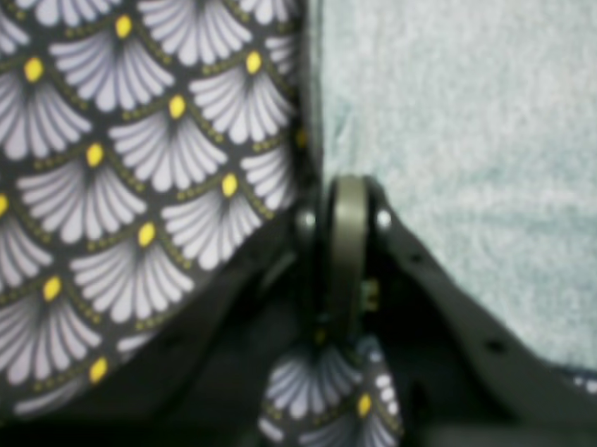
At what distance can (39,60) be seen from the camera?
0.114 meters

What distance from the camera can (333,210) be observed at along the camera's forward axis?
9.8cm

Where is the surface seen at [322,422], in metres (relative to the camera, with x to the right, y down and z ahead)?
(0.007, 0.059, 0.113)

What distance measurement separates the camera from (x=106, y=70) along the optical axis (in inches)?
4.53

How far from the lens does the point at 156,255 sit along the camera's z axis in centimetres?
11.4

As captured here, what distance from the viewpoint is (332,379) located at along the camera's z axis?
0.373 ft

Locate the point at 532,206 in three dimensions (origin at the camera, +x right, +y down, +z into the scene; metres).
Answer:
(0.079, -0.006, 0.122)

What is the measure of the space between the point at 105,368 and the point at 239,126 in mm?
79

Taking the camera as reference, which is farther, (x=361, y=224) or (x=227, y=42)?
(x=227, y=42)

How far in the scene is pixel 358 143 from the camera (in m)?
0.116

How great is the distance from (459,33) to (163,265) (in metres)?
0.121

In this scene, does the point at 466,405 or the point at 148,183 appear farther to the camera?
the point at 148,183

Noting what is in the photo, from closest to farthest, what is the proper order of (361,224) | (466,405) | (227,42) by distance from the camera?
(466,405) → (361,224) → (227,42)

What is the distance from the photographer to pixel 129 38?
0.116 metres

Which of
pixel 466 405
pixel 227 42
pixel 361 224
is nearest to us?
pixel 466 405

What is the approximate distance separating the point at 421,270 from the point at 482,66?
87mm

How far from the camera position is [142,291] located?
0.371 ft

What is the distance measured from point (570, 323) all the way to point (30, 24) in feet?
0.626

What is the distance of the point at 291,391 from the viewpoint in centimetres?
11.3

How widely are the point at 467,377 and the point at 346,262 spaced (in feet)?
0.138

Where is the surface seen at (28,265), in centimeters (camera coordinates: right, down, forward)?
(-7.4, 1.2, 11.2)

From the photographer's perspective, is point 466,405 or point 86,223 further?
point 86,223

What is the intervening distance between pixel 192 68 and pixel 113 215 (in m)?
0.049
